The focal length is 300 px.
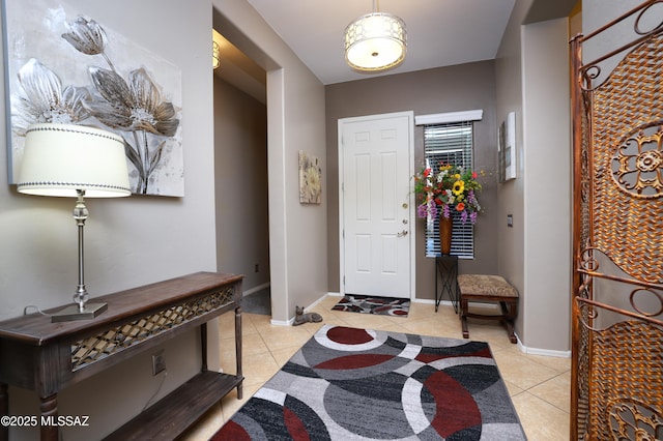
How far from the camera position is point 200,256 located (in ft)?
6.50

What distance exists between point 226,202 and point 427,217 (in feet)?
8.63

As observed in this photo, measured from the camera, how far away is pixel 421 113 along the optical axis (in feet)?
12.5

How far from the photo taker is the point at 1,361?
1007 millimetres

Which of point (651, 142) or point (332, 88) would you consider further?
point (332, 88)

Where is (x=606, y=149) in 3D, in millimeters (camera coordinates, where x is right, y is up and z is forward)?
(1049, 271, 1154)

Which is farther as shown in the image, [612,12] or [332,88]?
[332,88]

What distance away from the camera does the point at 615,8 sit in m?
1.21

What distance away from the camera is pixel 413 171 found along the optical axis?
12.6 ft

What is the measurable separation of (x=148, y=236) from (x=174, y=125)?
0.66 meters

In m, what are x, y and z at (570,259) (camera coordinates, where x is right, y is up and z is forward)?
(1.83, -0.30, 2.31)

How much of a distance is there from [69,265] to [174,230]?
0.55 m

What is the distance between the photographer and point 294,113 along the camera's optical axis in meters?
3.31

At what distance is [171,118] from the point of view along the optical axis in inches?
68.4

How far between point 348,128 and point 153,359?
339 centimetres

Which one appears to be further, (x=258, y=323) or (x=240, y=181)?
(x=240, y=181)

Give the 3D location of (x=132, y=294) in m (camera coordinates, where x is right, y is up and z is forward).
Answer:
(-0.93, -0.34, 1.41)

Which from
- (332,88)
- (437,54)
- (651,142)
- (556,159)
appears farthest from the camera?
(332,88)

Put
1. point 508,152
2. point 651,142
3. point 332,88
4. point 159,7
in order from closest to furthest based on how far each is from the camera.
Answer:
point 651,142, point 159,7, point 508,152, point 332,88

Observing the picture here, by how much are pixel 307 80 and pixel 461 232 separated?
2641mm

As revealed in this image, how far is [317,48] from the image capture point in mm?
3270

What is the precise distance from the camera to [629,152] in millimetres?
1146

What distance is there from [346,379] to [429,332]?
45.2 inches
